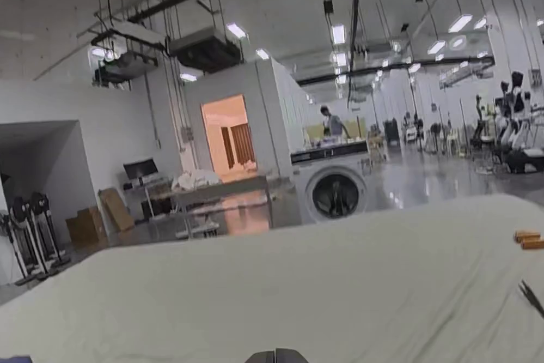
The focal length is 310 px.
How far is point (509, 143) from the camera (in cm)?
396.3
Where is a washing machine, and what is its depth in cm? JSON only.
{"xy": [331, 185], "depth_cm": 233.7}
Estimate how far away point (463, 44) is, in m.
6.858
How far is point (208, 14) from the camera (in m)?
7.425
